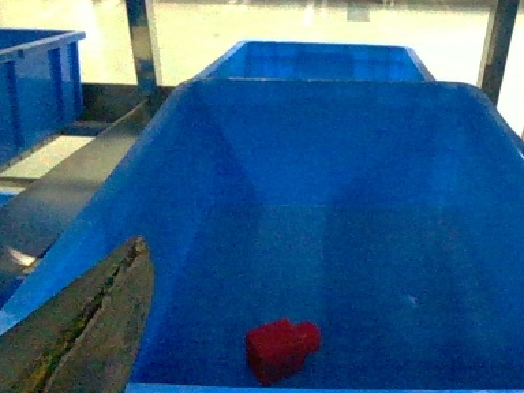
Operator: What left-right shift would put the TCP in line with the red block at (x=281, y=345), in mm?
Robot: left 43
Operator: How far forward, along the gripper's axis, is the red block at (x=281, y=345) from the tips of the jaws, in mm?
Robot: 211
